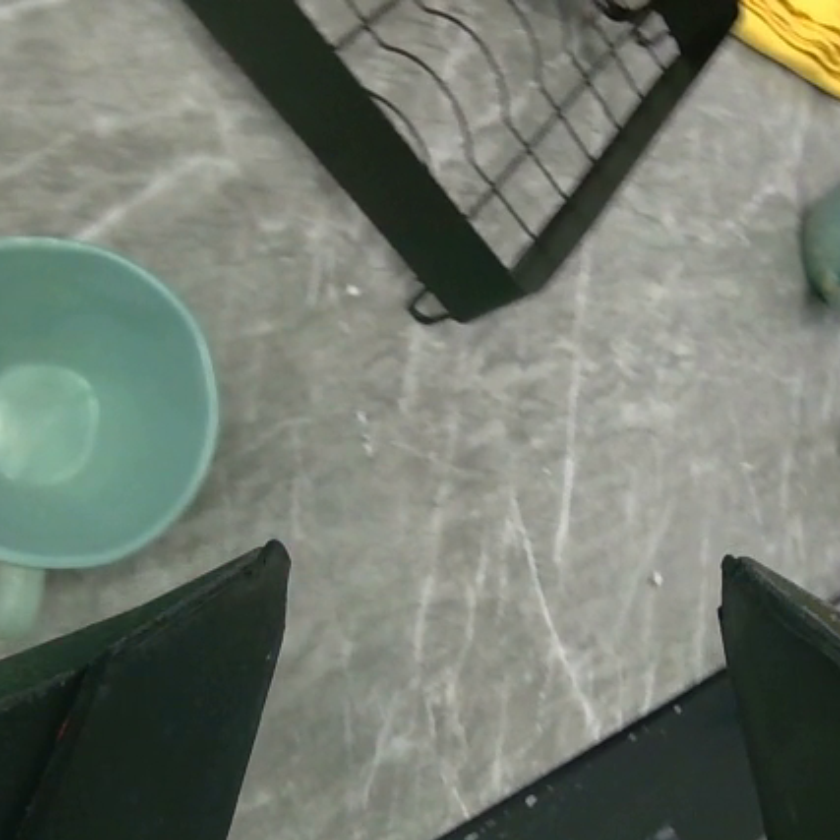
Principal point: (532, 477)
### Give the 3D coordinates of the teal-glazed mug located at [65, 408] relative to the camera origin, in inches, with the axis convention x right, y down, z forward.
(-6.4, -0.9, 10.5)

